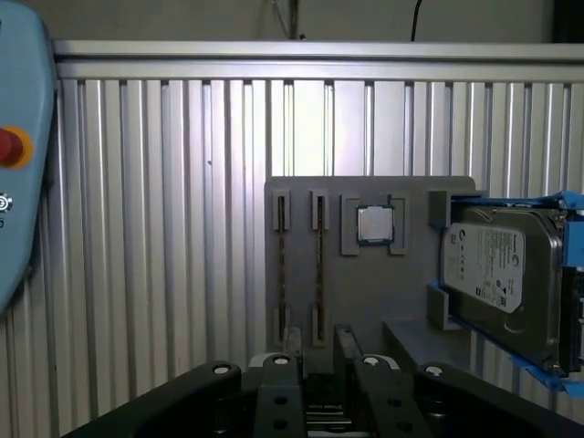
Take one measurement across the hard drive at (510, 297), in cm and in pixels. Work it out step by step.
Real span ≈ 10.0 cm
Edges: (510, 352), (512, 206)
Span in pixels = sqrt((512 - 510)^2 + (352 - 206)^2) = 146 px
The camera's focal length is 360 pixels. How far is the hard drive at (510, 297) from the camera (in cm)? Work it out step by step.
Distance from the camera = focal length * real span / span in pixels = 360 * 10.0 / 146 = 24.7 cm
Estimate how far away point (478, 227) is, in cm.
28.3
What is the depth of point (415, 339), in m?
0.307
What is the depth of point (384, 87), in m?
0.348
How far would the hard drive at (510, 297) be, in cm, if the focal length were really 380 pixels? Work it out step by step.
Distance from the camera = focal length * real span / span in pixels = 380 * 10.0 / 146 = 26.0 cm
